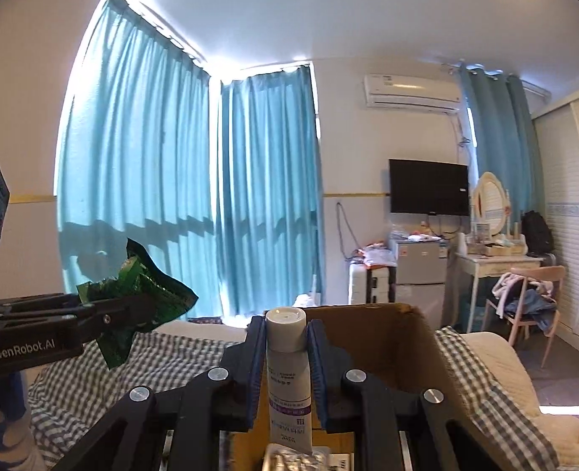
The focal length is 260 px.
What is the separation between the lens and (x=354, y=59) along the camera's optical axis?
6.577ft

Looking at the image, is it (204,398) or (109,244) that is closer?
(204,398)

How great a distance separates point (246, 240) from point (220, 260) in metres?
0.30

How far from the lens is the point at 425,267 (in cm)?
165.4

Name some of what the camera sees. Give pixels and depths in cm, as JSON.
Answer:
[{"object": "white tube", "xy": [287, 367], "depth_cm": 11.4}, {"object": "open cardboard box", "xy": [417, 355], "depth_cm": 29.9}, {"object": "dressing table", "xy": [497, 266], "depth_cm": 146.2}]

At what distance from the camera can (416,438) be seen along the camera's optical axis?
5.8cm

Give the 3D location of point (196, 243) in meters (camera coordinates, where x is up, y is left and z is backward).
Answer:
(-0.060, 0.752, -2.030)

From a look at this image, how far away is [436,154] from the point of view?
6.266 ft

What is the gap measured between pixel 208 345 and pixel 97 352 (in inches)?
11.43

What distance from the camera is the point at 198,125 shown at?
6.597 feet

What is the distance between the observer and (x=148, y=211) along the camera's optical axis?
1375 millimetres

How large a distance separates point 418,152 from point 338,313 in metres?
2.08

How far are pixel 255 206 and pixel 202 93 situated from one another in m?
1.19

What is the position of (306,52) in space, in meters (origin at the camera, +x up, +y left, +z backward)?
(1.688, -0.159, -1.958)

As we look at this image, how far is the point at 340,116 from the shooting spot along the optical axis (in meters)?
2.09

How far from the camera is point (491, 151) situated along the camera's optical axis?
174.3cm

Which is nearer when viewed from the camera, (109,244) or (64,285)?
(64,285)

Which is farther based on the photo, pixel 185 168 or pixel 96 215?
pixel 185 168
